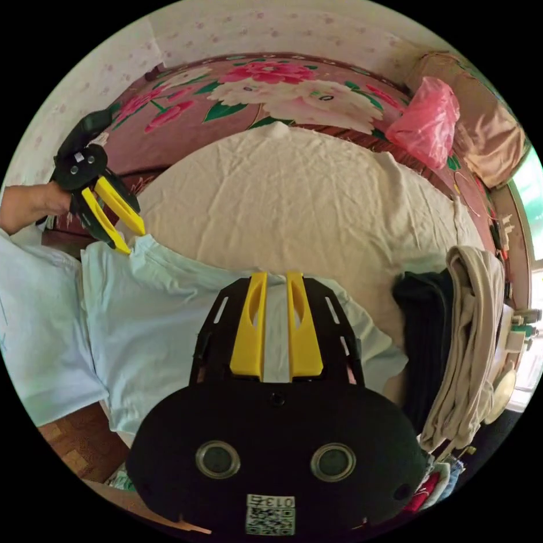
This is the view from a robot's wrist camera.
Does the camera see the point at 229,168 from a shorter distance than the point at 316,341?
No.
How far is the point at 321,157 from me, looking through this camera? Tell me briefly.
Around 10.4 inches.
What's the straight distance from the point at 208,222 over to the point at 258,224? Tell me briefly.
3.2 inches
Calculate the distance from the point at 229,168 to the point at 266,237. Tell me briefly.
Just about 6.0 inches.
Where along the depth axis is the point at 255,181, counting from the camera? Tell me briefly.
Approximately 9.9 inches.
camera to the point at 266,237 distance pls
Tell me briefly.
9.4 inches, roughly.
